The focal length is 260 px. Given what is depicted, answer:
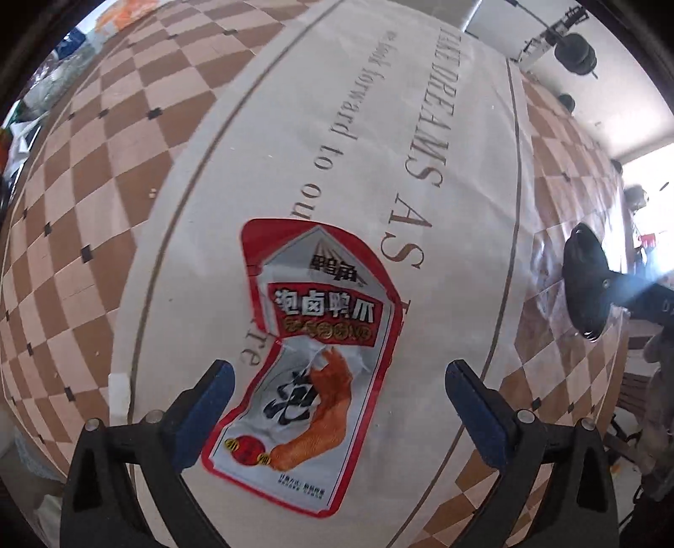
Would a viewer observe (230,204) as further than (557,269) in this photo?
No

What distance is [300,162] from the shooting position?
0.489ft

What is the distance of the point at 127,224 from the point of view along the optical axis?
5.15 inches

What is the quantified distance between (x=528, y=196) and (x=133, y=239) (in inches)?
12.78

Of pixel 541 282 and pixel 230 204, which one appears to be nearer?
pixel 230 204

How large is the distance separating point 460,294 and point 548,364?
0.401ft

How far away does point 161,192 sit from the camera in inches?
5.33

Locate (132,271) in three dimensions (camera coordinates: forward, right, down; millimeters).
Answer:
(125, -131, -10)

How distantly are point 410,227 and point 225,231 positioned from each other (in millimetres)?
115

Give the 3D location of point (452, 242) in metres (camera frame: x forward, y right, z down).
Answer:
(0.162, 0.077, -0.030)

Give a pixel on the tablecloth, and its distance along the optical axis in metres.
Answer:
(379,147), 0.159 metres

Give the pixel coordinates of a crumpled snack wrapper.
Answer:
[311, 362]

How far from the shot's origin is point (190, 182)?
0.137 meters

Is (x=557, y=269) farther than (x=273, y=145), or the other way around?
(x=557, y=269)

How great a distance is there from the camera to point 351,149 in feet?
0.509

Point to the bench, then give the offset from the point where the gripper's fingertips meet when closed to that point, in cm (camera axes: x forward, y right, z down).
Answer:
(421, 126), offset (3.9, 6.6, -16.2)

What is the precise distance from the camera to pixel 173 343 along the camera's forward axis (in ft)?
0.411

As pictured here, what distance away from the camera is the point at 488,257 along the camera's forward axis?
165 mm

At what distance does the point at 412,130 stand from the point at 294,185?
104mm

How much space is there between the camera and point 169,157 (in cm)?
14.1
